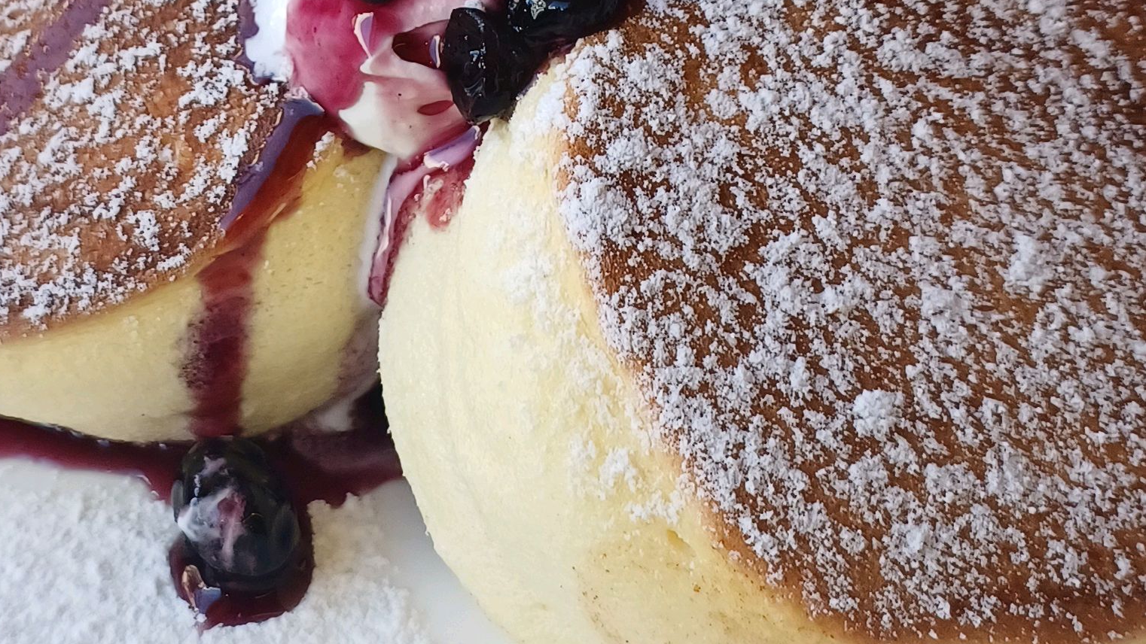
Determine the additional camera distance of the spot at pixel (312, 302) over the spot at pixel (653, 546). In millimeters, please.
44
Along the viewing direction, how far away is the thick round pancake seen at (78, 119) (millimeters)?
331
What's the distance to the single blueberry on plate seen at (235, 514) from the camera position (millimeters)?
317
distance from camera to the spot at pixel (787, 484) (millimeters)?
280
How far is the spot at pixel (1022, 126) from me, looking through this camera (millimeters)?
300
